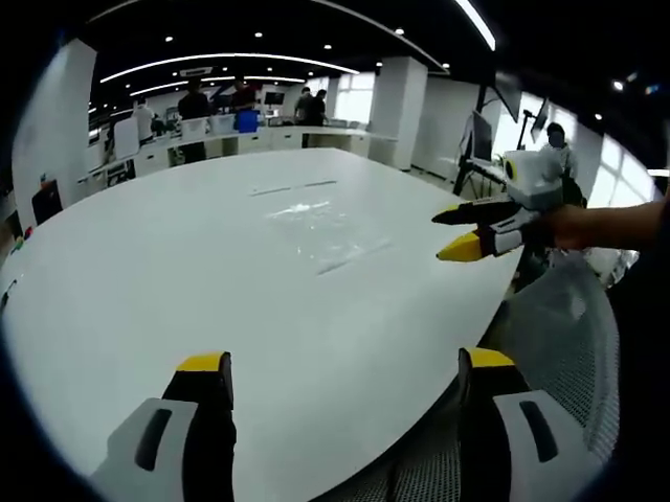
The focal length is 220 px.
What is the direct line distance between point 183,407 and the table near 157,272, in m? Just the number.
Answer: 0.32
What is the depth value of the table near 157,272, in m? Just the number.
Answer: 0.27
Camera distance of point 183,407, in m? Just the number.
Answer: 0.05
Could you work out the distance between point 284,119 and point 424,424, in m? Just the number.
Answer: 3.98
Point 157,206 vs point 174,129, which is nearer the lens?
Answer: point 157,206
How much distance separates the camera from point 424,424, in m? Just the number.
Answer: 0.16
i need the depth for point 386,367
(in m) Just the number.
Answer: 0.21
